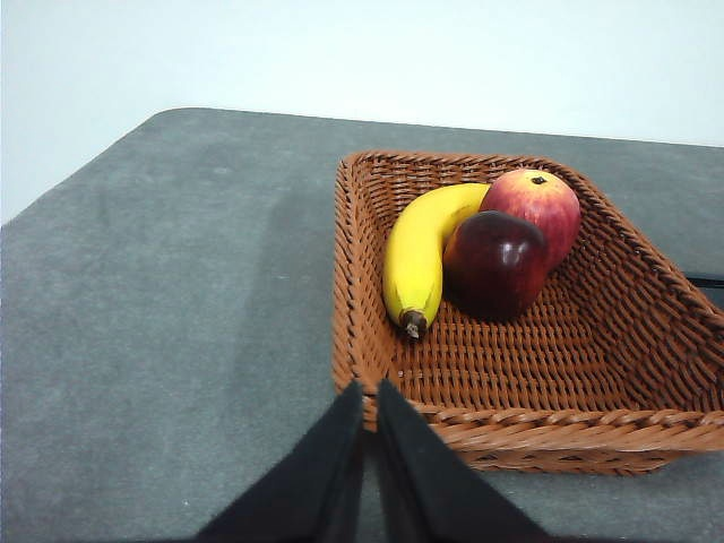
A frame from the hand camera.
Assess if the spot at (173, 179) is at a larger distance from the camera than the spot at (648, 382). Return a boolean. True
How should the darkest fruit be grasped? Lower the gripper from above and close gently around its sides, keeping clear of the fruit touching it.
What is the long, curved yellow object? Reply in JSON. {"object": "banana"}
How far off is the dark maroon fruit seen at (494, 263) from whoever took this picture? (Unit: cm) 30.1
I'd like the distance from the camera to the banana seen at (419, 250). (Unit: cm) 32.0
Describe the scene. A brown woven basket sits on a dark gray surface in front of a pale background. Three pieces of fruit, one long and yellow and two round and reddish, are grouped toward the back left of the basket. Dark, blurry shapes, likely the gripper, show at the bottom edge.
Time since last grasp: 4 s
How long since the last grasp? It has been 4 seconds since the last grasp.
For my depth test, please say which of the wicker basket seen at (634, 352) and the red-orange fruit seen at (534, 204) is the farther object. red-orange fruit
